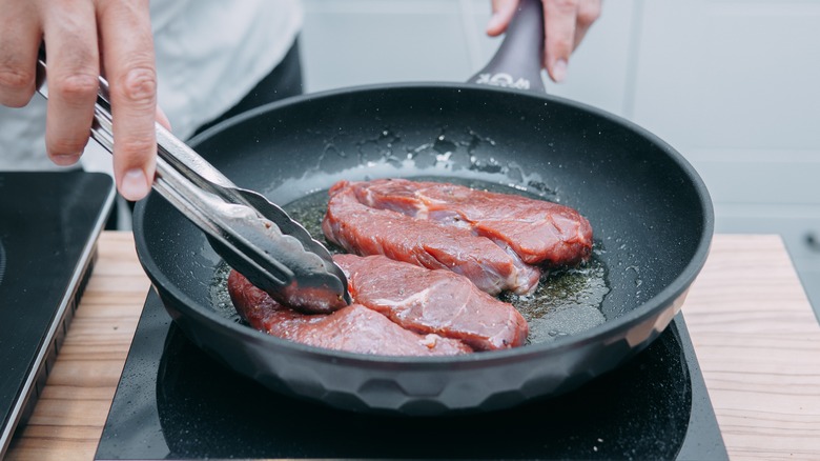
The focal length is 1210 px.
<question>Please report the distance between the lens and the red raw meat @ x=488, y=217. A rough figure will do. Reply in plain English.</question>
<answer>Maybe 65 cm.</answer>
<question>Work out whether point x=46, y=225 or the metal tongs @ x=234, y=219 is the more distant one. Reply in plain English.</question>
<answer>Point x=46, y=225, I'd say.</answer>
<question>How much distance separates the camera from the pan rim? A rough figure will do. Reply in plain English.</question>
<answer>Roughly 48 cm from the viewpoint.</answer>
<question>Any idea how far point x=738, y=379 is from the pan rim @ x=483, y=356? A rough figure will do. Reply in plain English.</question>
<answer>My estimate is 17 cm.</answer>
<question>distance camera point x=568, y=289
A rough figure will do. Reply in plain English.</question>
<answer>62 cm.</answer>
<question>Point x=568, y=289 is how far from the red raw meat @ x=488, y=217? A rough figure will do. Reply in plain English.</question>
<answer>My estimate is 6 cm.</answer>
